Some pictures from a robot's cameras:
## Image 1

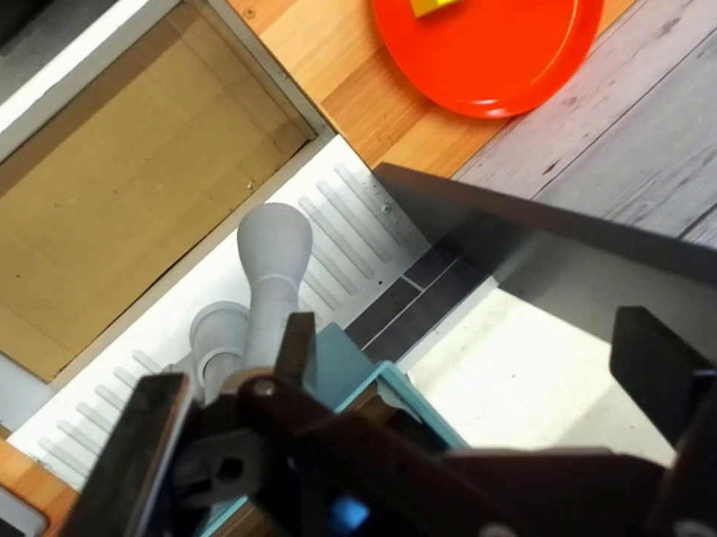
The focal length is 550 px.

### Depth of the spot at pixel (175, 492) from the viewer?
0.100 m

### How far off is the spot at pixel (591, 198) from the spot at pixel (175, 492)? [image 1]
0.238 m

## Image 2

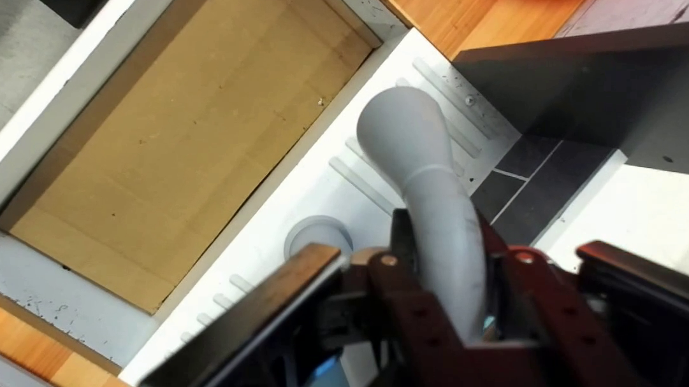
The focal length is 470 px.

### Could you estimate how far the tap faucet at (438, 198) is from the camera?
0.152 m

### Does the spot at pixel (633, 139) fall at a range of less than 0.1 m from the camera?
Nope

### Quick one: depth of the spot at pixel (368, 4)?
0.345 m

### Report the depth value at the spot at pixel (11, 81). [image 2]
0.795 m

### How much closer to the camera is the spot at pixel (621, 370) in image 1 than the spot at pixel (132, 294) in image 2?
0.265 m

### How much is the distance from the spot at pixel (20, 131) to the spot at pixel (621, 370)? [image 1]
0.417 m

